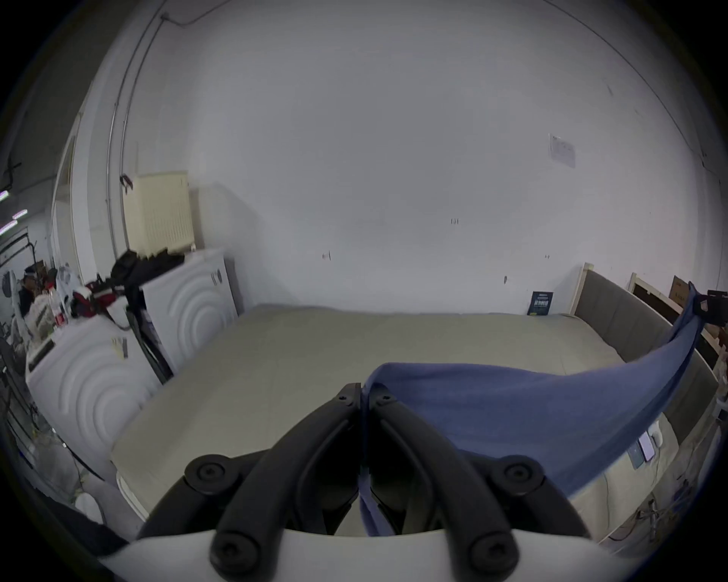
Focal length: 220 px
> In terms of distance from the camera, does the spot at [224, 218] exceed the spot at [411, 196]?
yep
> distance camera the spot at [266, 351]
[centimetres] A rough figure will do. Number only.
78
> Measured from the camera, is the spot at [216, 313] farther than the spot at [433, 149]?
yep
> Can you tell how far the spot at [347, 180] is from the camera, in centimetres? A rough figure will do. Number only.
95
